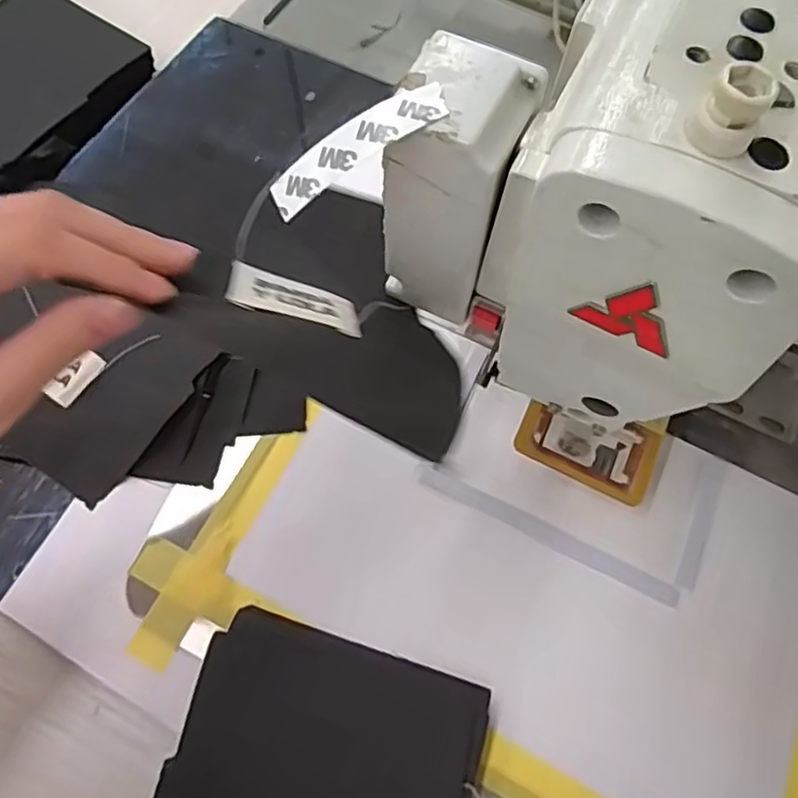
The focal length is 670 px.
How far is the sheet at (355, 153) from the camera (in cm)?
22.6
